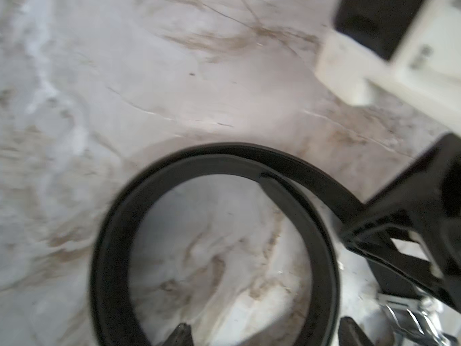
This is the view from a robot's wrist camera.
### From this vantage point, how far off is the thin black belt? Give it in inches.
5.9in

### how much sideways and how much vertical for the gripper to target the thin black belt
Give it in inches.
0.1in to the right, 1.7in up

